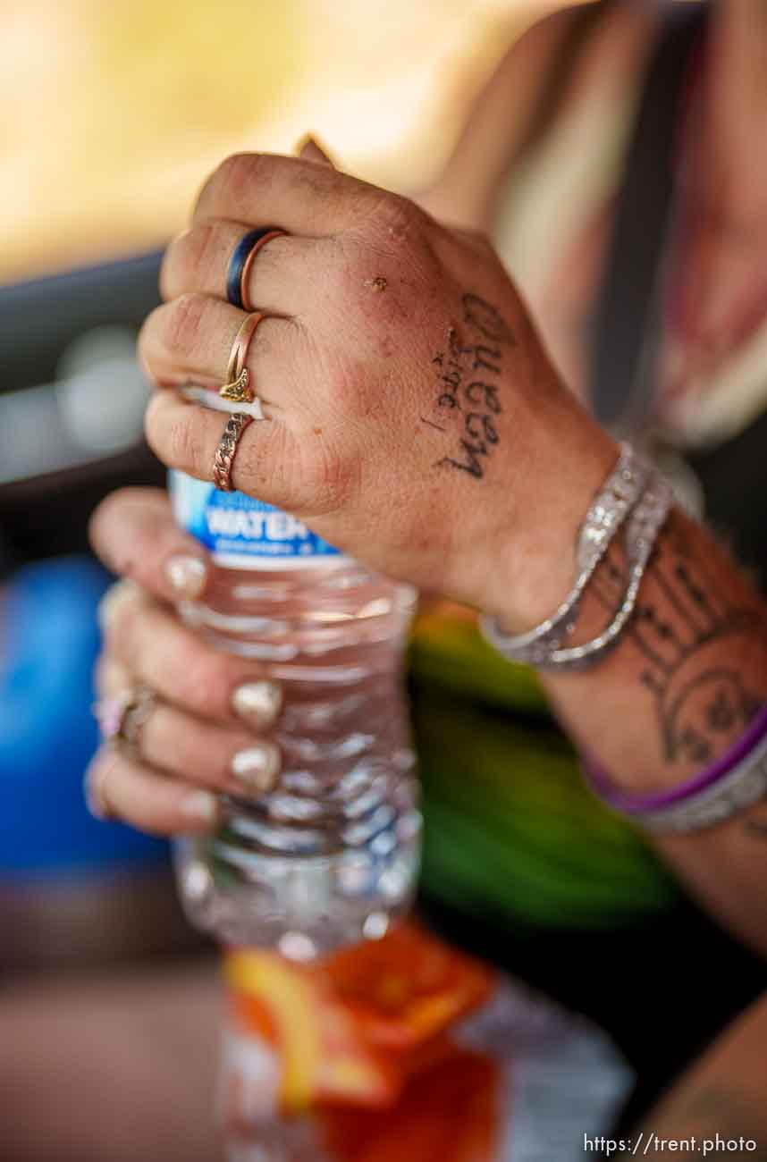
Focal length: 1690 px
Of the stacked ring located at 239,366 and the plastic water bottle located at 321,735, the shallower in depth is the stacked ring.
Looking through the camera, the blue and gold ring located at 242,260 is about 36 centimeters away.
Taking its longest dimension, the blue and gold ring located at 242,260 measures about 2 centimeters.
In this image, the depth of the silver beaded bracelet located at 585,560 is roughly 40 centimeters.
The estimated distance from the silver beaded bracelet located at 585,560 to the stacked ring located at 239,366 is 9 centimeters.
